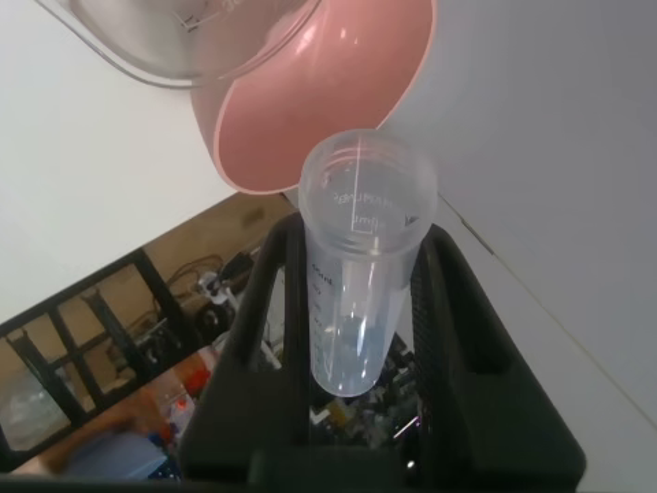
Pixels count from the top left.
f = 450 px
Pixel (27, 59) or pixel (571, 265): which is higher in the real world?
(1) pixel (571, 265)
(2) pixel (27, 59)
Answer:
(1) pixel (571, 265)
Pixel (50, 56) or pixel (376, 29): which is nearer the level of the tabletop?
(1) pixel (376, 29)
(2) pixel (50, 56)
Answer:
(2) pixel (50, 56)
